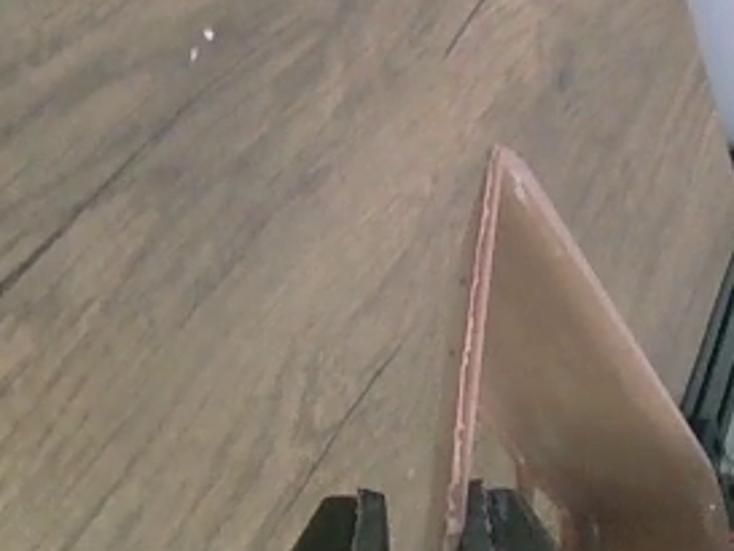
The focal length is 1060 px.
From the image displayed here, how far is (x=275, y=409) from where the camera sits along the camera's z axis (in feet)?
0.938

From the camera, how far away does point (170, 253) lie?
0.835 ft

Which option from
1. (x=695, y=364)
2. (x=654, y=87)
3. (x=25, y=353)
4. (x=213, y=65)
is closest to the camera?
(x=25, y=353)

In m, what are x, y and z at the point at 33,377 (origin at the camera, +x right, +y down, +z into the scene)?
(-0.069, 0.021, 0.224)

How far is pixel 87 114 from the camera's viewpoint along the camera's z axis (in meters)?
0.234

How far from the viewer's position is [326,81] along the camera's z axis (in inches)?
11.91

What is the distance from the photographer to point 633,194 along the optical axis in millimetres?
486

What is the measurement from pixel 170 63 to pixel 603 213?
0.257 metres

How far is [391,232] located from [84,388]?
0.122m

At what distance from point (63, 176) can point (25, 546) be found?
77mm

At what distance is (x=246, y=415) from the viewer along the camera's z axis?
0.276 meters

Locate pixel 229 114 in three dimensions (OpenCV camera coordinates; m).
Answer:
(-0.035, -0.042, 0.270)

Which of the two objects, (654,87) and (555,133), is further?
(654,87)

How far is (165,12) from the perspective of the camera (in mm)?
252

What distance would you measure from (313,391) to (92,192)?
9.3 centimetres

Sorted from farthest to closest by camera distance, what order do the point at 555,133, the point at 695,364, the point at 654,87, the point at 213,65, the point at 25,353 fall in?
the point at 695,364 → the point at 654,87 → the point at 555,133 → the point at 213,65 → the point at 25,353

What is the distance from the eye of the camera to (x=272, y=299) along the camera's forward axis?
0.284 m

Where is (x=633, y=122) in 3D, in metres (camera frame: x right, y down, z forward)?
(0.126, -0.072, 0.488)

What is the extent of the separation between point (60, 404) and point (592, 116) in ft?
0.953

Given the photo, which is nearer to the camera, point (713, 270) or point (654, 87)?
point (654, 87)

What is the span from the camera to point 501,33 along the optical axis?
0.386 m

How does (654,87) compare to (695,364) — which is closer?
(654,87)

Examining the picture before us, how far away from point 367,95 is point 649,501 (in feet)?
0.606
